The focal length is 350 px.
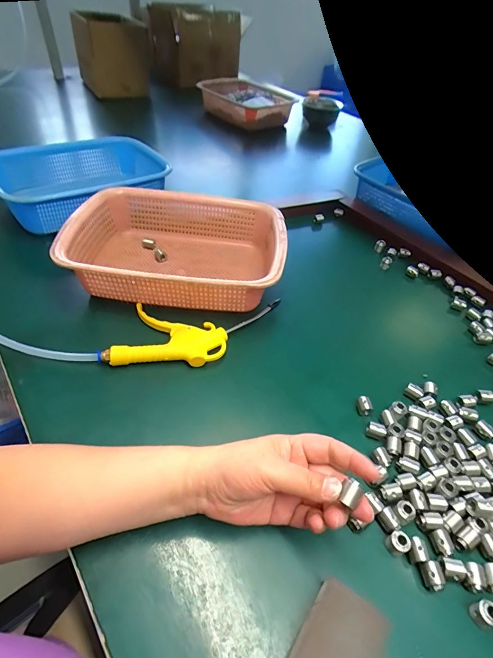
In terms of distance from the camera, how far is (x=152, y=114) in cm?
98.1

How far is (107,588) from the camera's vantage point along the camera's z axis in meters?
0.266

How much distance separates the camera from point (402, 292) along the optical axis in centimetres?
57.6

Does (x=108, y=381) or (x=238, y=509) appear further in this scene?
(x=108, y=381)

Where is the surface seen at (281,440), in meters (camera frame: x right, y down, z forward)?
(0.029, 0.092, 0.289)

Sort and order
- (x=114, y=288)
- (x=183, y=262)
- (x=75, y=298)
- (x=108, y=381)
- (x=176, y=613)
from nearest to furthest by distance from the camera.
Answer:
(x=176, y=613) → (x=108, y=381) → (x=114, y=288) → (x=183, y=262) → (x=75, y=298)

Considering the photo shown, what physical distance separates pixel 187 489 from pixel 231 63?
4.256ft

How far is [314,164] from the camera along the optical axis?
115.8 cm

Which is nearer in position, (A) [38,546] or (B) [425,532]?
(A) [38,546]

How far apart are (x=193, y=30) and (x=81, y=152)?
0.595 meters

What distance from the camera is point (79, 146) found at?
0.703 m

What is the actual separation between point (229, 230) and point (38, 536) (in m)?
0.472

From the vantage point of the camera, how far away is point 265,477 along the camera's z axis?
252 millimetres

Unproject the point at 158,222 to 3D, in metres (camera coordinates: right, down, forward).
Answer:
(-0.146, -0.178, 0.584)

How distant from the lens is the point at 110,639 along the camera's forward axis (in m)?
0.247

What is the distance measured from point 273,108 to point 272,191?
287 millimetres

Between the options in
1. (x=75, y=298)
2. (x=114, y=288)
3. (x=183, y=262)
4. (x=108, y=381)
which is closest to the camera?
(x=108, y=381)

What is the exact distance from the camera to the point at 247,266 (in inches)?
21.85

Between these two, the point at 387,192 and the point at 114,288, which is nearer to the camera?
the point at 114,288

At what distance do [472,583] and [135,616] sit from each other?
0.263 meters

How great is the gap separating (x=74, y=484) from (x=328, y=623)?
20.3 cm

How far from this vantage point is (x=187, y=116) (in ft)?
3.356

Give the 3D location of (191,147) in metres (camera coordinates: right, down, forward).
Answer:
(-0.167, -0.547, 1.058)
